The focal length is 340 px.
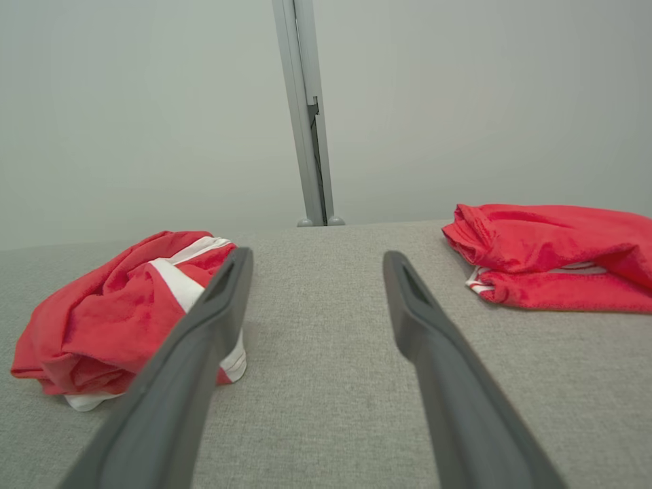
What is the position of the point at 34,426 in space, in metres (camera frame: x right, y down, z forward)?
(-0.202, 0.127, 0.219)

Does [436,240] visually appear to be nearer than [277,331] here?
No

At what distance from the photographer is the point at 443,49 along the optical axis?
0.571 metres

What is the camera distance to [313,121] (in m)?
0.669

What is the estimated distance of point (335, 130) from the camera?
0.661 m

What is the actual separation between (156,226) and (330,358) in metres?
0.727

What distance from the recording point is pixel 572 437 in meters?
0.181

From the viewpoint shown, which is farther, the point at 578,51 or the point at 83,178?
the point at 83,178

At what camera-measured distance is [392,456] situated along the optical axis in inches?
7.22

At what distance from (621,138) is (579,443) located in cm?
66.9

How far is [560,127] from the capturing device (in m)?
0.610

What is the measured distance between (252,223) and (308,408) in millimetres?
616

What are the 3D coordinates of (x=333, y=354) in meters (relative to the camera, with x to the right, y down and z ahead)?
(0.005, 0.081, 0.245)

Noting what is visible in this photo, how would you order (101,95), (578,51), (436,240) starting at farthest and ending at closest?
(101,95)
(578,51)
(436,240)

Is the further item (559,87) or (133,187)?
(133,187)

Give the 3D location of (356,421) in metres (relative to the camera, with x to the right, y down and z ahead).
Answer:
(0.018, 0.107, 0.201)

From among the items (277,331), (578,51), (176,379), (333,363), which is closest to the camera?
(176,379)

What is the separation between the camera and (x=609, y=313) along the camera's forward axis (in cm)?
25.6

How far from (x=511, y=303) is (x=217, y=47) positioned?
25.27 inches

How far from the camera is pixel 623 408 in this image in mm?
191

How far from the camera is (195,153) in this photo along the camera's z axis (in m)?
0.715

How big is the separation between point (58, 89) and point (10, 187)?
13.18 inches

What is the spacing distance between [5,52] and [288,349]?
0.901m
